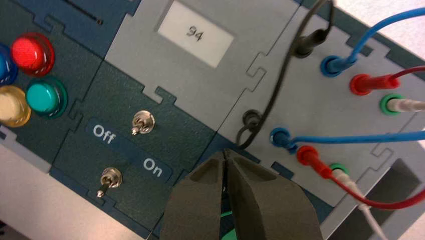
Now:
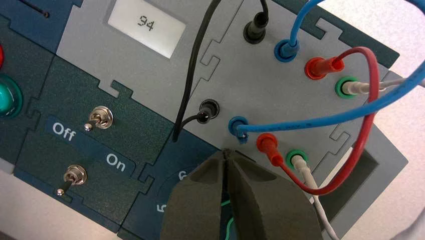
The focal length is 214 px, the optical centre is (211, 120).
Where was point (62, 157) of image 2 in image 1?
[100, 159]
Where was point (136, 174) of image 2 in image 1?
[172, 180]
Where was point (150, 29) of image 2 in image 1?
[198, 39]
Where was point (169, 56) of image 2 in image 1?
[215, 66]
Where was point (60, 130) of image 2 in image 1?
[100, 133]
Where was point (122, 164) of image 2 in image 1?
[158, 170]
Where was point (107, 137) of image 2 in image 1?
[146, 141]
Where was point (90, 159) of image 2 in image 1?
[127, 162]
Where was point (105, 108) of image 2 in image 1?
[148, 113]
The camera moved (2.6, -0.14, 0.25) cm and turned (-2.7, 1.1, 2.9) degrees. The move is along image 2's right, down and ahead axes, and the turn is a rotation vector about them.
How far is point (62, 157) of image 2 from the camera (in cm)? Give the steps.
In image 1: (100, 159)
Lens distortion: small
With the camera's turn undone = (100, 159) rotated by (2.7, -1.1, -2.9) degrees = (98, 155)
Shift in x = 98 − 62 = 36 px
Pixels from centre = 98 − 211 = -113 px
Depth = (focal length × move right − pixels from centre × move ahead) ÷ shift = (214 × 2.6 − (-113) × 0.25) ÷ 36 = (556.4 − (-28.25)) ÷ 36 = 584.65 ÷ 36 = 16.2 cm
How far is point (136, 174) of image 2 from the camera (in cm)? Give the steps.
In image 1: (172, 180)
Lens distortion: small
With the camera's turn undone = (172, 180) rotated by (2.7, -1.1, -2.9) degrees = (171, 171)
Shift in x = 171 − 136 = 35 px
Pixels from centre = 171 − 211 = -40 px
Depth = (focal length × move right − pixels from centre × move ahead) ÷ shift = (214 × 2.6 − (-40) × 0.25) ÷ 35 = (556.4 − (-10)) ÷ 35 = 566.4 ÷ 35 = 16.2 cm
